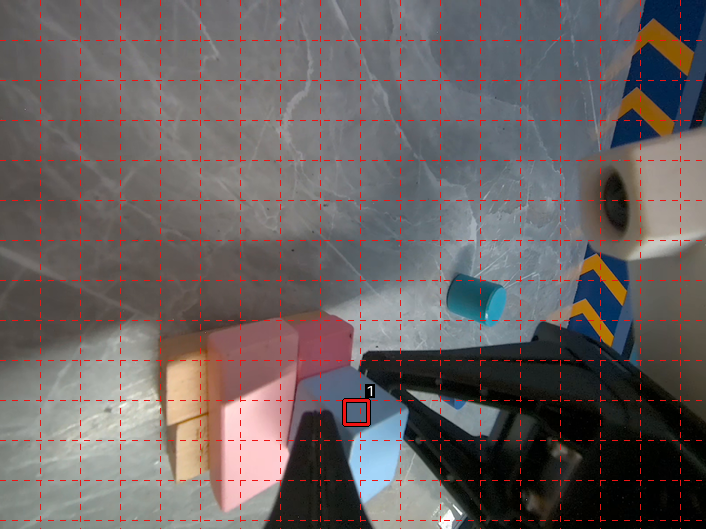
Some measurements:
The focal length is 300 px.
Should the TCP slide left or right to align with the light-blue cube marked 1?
Right.
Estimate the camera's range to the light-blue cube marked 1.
102 millimeters.
